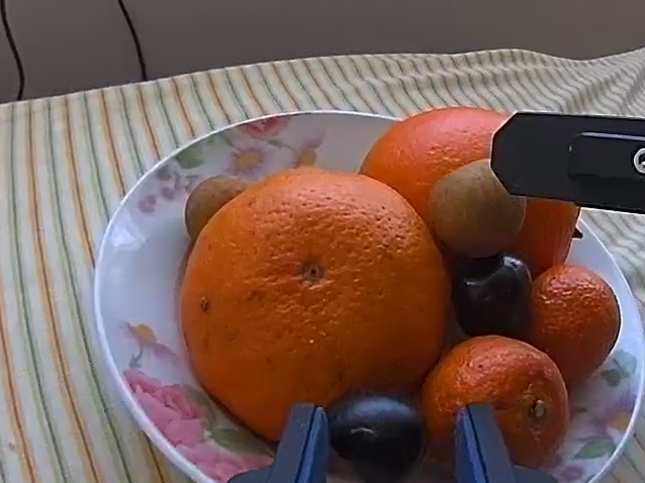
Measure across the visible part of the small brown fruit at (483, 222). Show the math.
Physical size ≈ 2.6 cm
Endpoints: (442, 177), (507, 249)
Apparent size = √((507 - 442)² + (249 - 177)²) = 97 px
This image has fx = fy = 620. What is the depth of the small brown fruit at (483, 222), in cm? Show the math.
Depth = focal length · physical size / apparent size = 620 · 2.6 / 97 = 16.6 cm
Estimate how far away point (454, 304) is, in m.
0.17
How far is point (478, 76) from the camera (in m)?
0.37
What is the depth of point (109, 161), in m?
0.25
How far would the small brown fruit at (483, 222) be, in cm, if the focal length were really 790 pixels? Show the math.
Depth = focal length · physical size / apparent size = 790 · 2.6 / 97 = 21.2 cm
